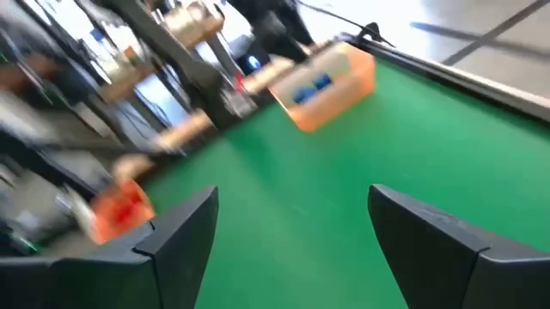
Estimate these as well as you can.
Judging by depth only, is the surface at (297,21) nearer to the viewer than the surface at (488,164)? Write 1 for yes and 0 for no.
0
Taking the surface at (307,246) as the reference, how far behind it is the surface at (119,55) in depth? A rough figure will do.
113 cm
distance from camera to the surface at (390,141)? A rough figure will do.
44 cm
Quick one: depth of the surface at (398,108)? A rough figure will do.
47 cm
